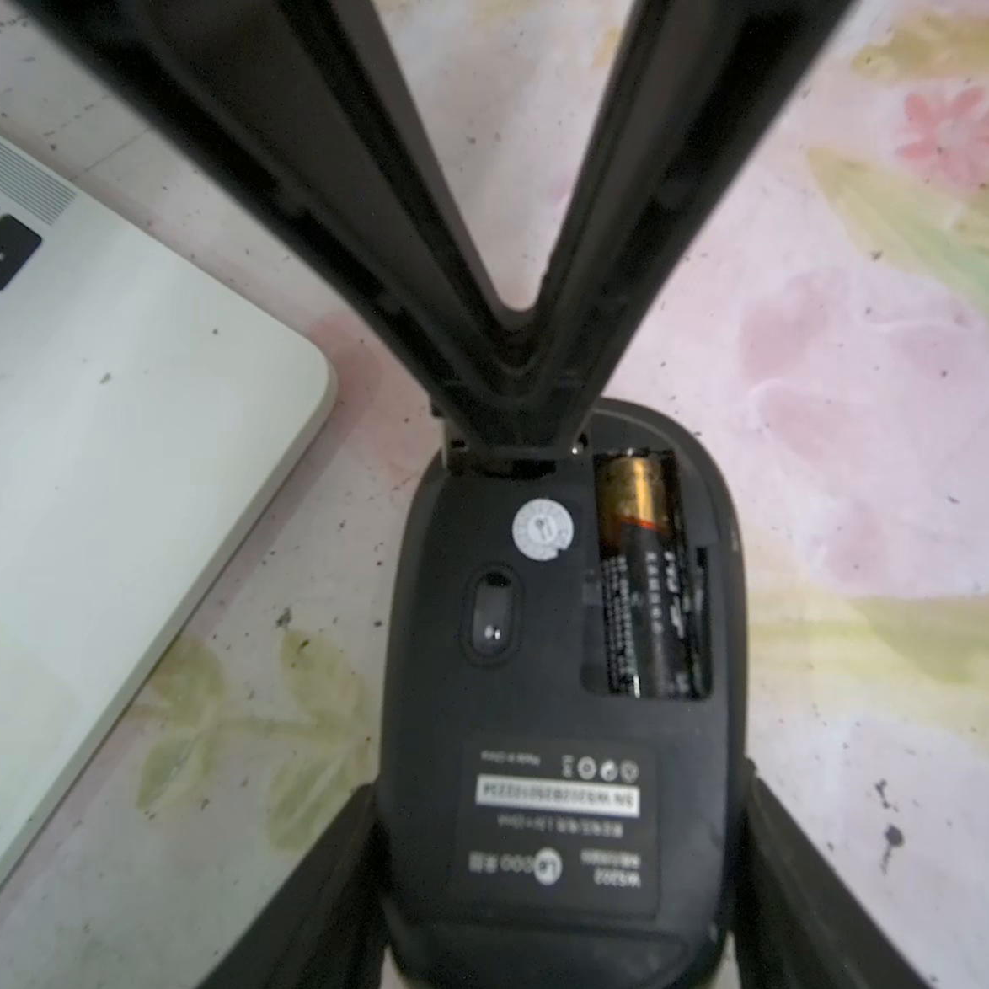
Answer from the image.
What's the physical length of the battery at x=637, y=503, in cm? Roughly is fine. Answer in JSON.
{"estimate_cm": 4}

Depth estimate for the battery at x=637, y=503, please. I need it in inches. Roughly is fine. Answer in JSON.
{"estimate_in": 4}

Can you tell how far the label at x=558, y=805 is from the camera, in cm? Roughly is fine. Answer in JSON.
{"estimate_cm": 8}

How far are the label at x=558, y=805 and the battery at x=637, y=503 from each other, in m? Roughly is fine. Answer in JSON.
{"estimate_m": 0.05}

